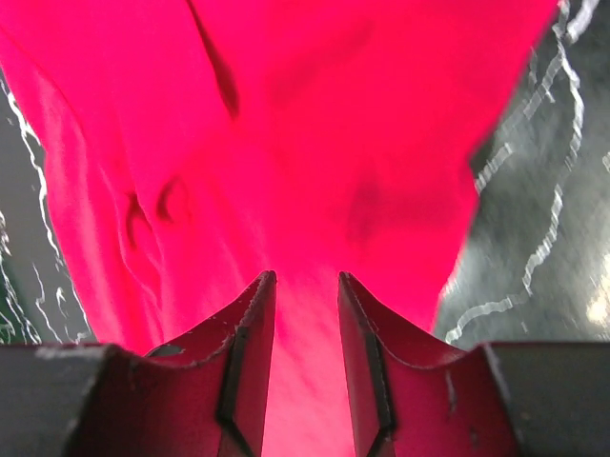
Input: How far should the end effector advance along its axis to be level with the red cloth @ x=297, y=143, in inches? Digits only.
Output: 1.4
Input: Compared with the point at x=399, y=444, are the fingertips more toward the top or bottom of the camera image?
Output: top
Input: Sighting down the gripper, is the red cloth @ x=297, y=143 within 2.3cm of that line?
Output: no
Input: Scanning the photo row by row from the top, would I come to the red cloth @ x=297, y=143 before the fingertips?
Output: yes
